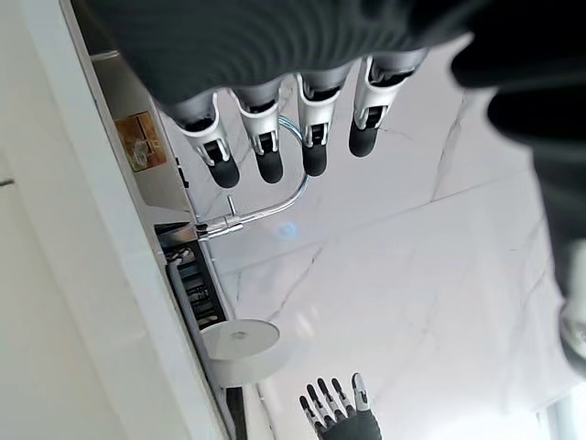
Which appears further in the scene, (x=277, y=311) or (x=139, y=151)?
(x=277, y=311)

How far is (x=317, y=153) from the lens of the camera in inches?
6.23

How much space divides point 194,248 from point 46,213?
42.4cm

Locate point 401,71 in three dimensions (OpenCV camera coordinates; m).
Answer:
(0.033, -0.055, 0.096)

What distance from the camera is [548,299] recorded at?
930 mm

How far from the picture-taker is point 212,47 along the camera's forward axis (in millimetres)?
51

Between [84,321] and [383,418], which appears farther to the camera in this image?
[383,418]

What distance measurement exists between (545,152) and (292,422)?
978mm

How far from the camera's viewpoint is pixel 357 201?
81.7cm

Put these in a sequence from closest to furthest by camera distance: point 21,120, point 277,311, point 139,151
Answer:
point 21,120
point 139,151
point 277,311

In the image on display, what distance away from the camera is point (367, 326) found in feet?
2.806

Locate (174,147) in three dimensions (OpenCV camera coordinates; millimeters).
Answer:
(-305, -217, 700)

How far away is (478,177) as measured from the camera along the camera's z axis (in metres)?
0.860

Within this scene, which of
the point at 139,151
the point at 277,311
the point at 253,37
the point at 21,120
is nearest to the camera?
the point at 253,37

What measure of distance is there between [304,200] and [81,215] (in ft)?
2.081

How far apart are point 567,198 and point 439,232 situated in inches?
33.94

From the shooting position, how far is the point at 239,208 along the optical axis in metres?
0.757

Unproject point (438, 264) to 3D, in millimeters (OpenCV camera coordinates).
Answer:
(417, 85, 873)

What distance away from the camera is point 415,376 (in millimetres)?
894

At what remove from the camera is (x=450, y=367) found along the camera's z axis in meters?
0.911

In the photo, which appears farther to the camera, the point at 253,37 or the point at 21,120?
the point at 21,120

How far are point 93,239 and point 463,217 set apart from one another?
92.5 cm

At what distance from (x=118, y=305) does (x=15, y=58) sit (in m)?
0.164
